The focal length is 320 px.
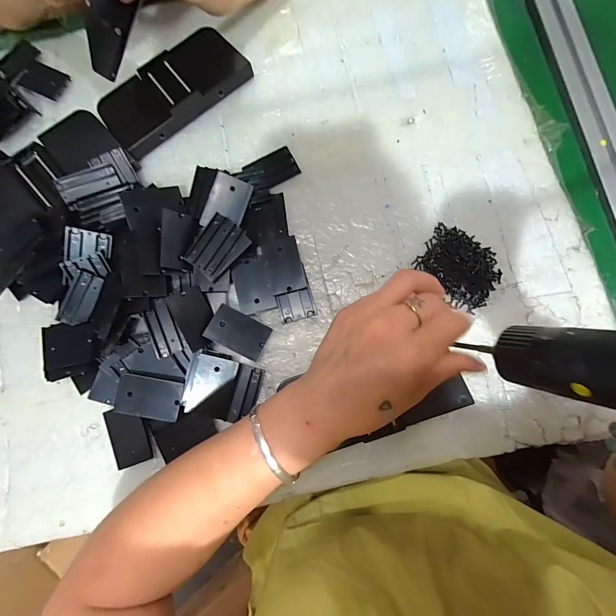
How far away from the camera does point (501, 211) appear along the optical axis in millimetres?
318

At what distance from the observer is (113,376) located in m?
0.291

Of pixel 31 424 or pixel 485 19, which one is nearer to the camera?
pixel 31 424

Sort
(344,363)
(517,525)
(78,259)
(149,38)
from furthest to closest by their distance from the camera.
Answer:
1. (149,38)
2. (78,259)
3. (517,525)
4. (344,363)

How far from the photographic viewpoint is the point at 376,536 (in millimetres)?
230

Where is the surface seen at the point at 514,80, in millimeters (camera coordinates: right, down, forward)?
(223, -246, 341)

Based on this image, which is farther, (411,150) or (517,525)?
(411,150)

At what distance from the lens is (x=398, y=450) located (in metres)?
0.292

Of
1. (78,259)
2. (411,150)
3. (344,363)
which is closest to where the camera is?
(344,363)

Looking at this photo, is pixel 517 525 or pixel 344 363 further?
pixel 517 525

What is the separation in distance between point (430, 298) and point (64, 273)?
317 millimetres

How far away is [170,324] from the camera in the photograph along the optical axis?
0.962 ft

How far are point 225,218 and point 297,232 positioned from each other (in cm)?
7.3

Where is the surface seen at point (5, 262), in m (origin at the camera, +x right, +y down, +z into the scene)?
(-0.297, -0.045, 0.310)

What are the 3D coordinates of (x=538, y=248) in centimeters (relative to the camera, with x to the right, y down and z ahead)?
(22.8, -5.9, 31.2)

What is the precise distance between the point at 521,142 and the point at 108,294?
1.445 feet

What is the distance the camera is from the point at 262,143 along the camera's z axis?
0.347 metres

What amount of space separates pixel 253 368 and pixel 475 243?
0.822 feet

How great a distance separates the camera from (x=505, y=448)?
0.288 metres

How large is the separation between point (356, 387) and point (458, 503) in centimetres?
20.1

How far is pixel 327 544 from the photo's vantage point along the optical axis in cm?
23.3

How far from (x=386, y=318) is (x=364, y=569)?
0.161 metres

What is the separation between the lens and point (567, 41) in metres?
0.349
